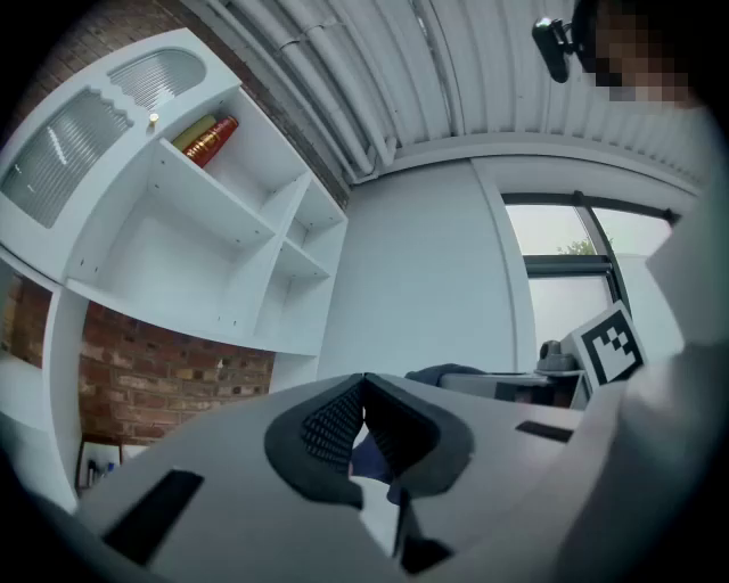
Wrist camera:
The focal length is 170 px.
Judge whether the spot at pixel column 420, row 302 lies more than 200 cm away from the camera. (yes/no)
No.
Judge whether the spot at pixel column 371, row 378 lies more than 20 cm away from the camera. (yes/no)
No.
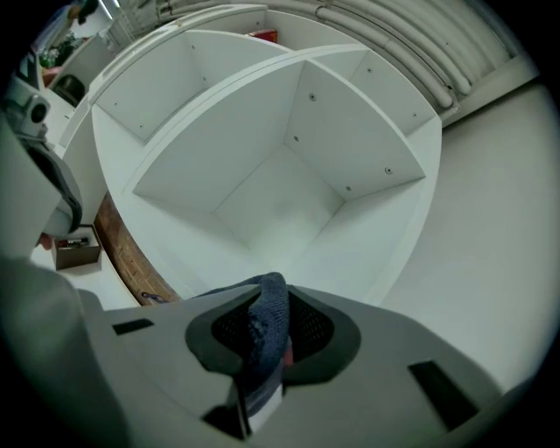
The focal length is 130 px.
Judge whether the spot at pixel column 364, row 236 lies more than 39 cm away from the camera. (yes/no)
No.
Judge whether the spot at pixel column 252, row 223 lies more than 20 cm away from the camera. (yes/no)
Yes.
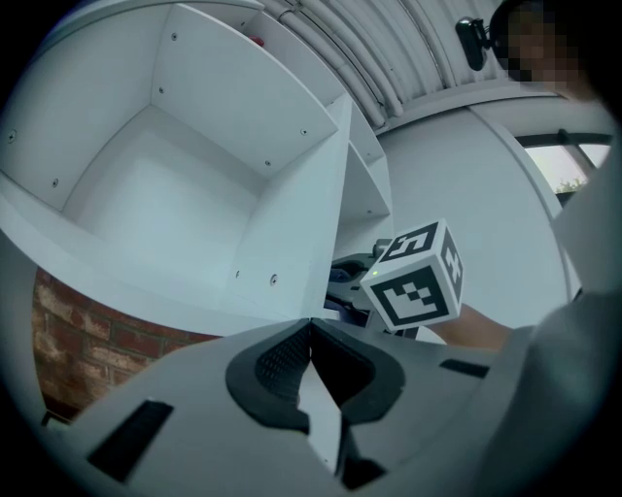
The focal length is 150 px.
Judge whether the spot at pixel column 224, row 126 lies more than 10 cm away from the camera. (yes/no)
Yes.
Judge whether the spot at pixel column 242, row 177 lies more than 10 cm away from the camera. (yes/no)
Yes.
